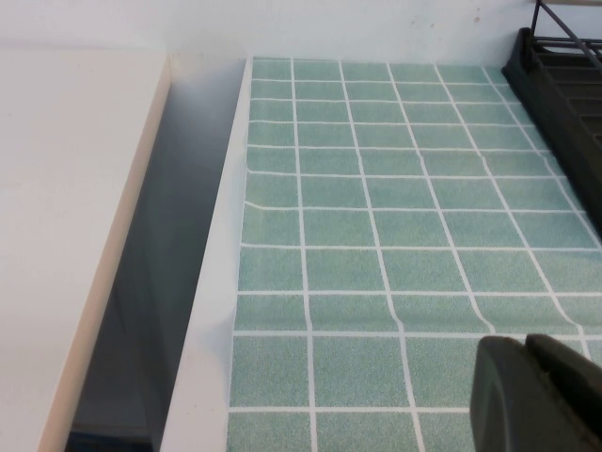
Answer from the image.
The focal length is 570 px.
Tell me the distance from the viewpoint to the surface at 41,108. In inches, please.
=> 19.6 inches.
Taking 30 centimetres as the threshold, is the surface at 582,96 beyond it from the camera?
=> Yes.
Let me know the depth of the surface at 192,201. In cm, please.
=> 69.1 centimetres.
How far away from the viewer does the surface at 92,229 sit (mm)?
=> 380 millimetres.
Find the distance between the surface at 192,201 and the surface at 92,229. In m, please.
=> 0.313 metres.
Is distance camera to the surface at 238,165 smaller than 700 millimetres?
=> Yes.
